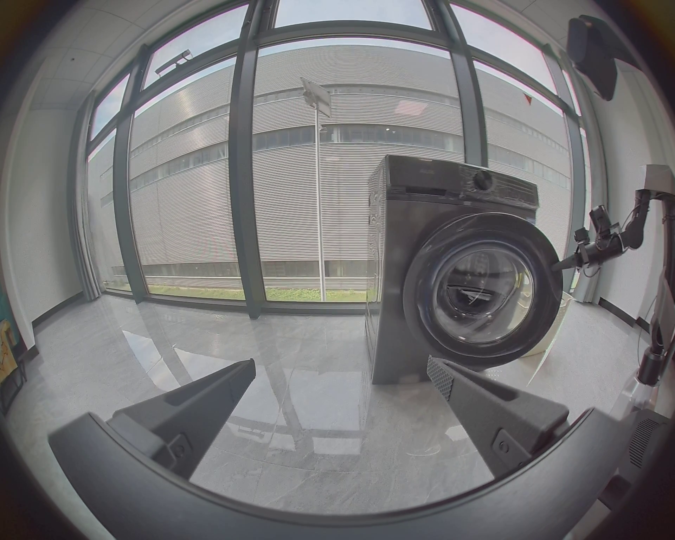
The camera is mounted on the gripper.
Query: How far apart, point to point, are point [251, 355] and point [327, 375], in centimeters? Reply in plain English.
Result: The distance from point [251, 355] to point [327, 375] is 41.9cm.
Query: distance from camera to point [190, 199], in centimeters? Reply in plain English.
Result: Measured from the camera, point [190, 199] is 108.0cm away.
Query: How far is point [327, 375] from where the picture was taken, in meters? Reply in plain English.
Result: The depth of point [327, 375] is 0.749m.
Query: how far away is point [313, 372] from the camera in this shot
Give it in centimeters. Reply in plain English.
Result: In camera coordinates, point [313, 372] has a depth of 76.4cm.
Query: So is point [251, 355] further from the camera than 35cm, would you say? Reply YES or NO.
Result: YES
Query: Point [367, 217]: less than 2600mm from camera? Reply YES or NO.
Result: YES
